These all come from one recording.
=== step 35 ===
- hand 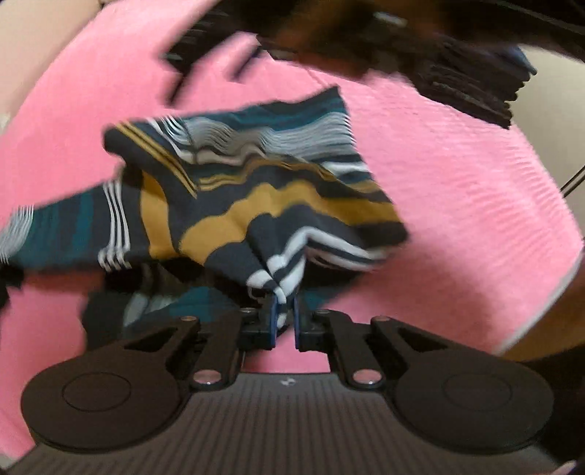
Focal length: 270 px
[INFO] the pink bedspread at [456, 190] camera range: 15.7 inches
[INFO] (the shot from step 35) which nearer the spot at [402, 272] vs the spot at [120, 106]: the spot at [402, 272]
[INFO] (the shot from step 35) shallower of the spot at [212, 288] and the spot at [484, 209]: the spot at [212, 288]
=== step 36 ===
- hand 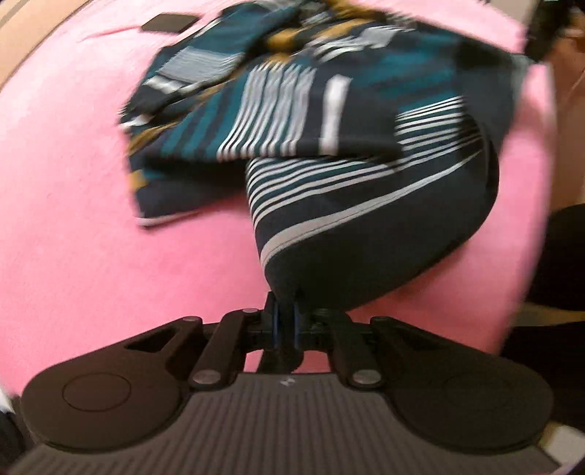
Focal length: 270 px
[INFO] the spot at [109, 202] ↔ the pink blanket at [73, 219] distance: 2.7 inches
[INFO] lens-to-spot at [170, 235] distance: 10.3 inches
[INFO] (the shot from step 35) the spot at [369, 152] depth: 16.1 inches
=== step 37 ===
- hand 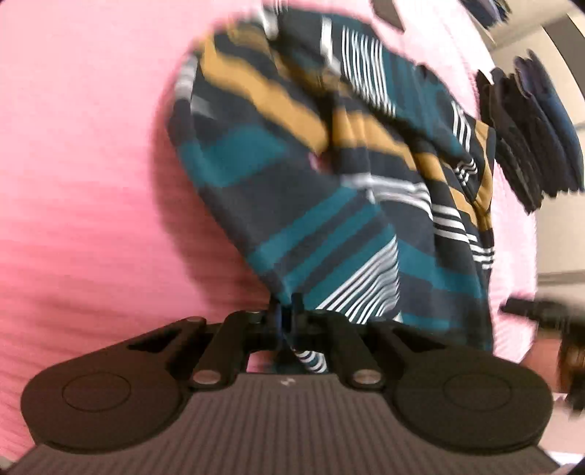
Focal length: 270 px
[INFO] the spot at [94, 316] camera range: 6.2 inches
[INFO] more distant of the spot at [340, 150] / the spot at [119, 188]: the spot at [340, 150]
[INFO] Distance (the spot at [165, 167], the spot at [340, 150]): 5.6 inches
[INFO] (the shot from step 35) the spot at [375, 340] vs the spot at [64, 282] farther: the spot at [64, 282]
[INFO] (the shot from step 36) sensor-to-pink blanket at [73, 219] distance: 11.0 inches
